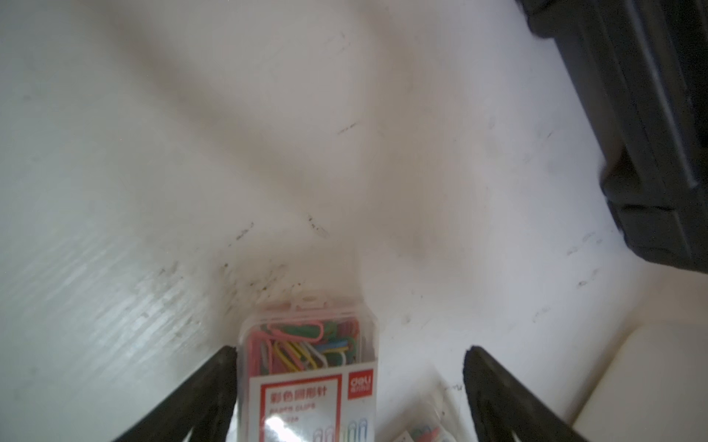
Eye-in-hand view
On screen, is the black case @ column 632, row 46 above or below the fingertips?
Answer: The black case @ column 632, row 46 appears above the fingertips in the picture.
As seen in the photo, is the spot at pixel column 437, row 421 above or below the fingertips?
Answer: In the photo, the spot at pixel column 437, row 421 is below the fingertips.
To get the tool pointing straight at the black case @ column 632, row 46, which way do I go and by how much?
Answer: It needs 0.125 m right and 0.103 m up.
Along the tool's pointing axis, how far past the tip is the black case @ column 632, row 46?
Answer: Looks like 0.069 m.
